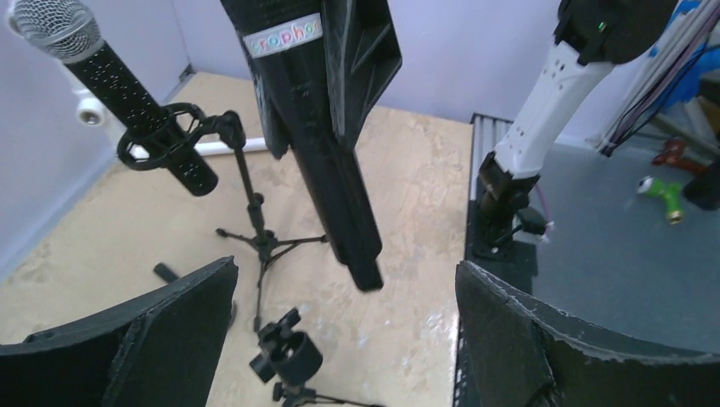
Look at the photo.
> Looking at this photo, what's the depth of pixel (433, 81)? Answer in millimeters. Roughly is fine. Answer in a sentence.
The camera sees pixel (433, 81) at a depth of 834 millimeters.
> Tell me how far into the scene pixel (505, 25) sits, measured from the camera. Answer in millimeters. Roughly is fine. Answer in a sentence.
In this image, the depth of pixel (505, 25) is roughly 704 millimeters.
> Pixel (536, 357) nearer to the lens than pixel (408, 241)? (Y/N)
Y.
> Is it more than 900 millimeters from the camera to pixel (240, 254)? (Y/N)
N.
